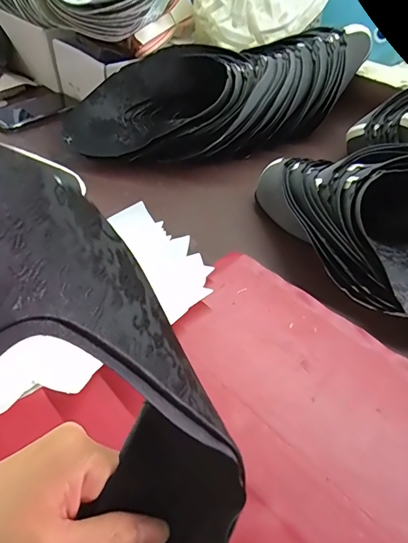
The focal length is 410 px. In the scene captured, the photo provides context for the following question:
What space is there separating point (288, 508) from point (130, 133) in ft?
1.68

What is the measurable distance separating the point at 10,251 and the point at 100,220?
46 millimetres

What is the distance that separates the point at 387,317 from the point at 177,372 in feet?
1.01

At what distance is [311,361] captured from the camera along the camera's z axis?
1.093 ft

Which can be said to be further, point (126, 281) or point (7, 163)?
point (126, 281)

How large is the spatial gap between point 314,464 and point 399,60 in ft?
2.22

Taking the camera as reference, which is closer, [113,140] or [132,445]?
[132,445]

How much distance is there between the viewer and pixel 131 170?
0.55 meters

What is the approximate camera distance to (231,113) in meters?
0.55

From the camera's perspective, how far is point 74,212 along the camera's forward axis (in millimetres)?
140

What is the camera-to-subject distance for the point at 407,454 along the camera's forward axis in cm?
28.1

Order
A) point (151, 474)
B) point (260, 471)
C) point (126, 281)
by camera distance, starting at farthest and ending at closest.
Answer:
point (260, 471) → point (151, 474) → point (126, 281)

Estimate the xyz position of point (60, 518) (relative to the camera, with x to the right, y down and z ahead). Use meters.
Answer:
(-0.066, 0.114, 0.187)

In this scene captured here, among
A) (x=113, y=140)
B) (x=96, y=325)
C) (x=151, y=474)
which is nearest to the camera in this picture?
(x=96, y=325)

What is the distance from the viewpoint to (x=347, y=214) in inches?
16.49

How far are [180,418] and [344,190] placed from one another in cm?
33.8

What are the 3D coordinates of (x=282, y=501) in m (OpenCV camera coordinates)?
(0.049, 0.144, 0.255)

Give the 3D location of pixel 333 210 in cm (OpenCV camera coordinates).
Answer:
(13.6, -6.4, 42.6)

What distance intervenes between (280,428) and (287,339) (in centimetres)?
8.0

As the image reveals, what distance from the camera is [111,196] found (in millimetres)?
533

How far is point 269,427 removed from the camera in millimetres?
292

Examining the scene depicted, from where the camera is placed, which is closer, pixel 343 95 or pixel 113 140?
pixel 113 140

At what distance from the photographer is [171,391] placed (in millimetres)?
160
